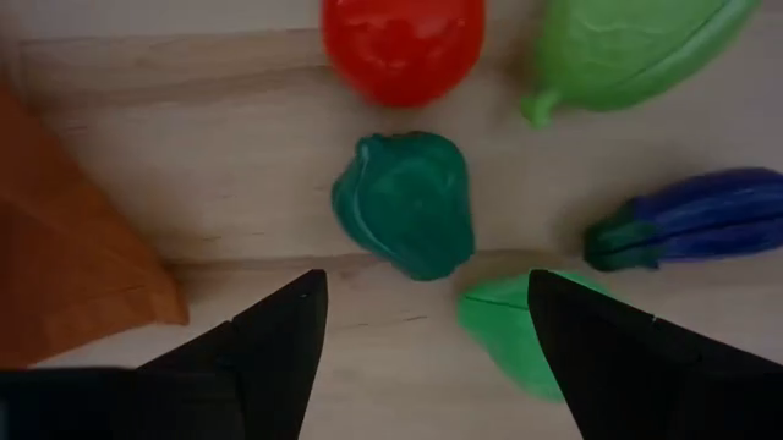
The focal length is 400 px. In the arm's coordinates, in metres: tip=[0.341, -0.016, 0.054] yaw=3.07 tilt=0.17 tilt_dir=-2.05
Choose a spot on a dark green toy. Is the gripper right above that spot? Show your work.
Dark green toy: pixel (406, 201)
Where the gripper would land: (417, 262)
Offset right in the image ≈ -0.005 m
Offset up in the image ≈ 0.023 m
Image right, in the arm's axes = (cos(yaw), sin(yaw)) = (cos(3.07), sin(3.07)) = (-0.997, 0.072)
Image up, in the arm's axes = (-sin(yaw), cos(yaw)) = (-0.072, -0.997)
Move = offset right × image right + offset up × image up = -0.005 × (-0.997, 0.072) + 0.023 × (-0.072, -0.997) = (0.003, -0.023) m
Goal = tip + move = (0.341, -0.016) + (0.003, -0.023) = (0.344, -0.039) m
Length of the move = √(0.003² + (-0.023)²) = 0.023 m
Lined up (within 0.02 m)? 0.023 ≥ 0.02, so no
